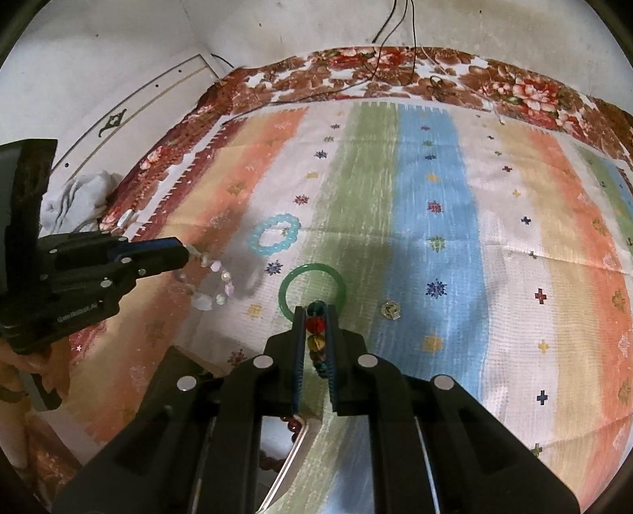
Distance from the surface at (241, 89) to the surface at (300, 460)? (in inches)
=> 40.7 in.
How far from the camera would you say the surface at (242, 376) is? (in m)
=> 0.072 m.
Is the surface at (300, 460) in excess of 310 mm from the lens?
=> Nope.
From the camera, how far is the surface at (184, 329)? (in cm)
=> 26.9 cm.
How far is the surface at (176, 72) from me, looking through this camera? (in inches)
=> 28.6 in.
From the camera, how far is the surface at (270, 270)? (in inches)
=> 11.8 in.
